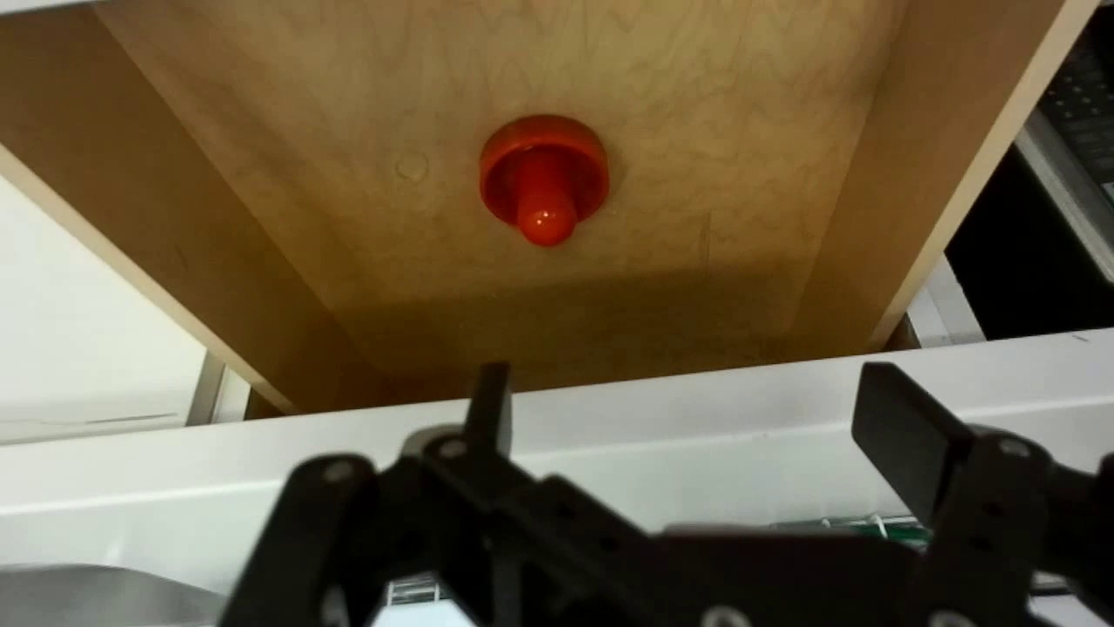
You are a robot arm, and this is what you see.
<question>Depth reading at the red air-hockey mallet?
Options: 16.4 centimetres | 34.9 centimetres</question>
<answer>34.9 centimetres</answer>
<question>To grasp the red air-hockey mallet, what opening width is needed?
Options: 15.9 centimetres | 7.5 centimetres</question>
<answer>7.5 centimetres</answer>
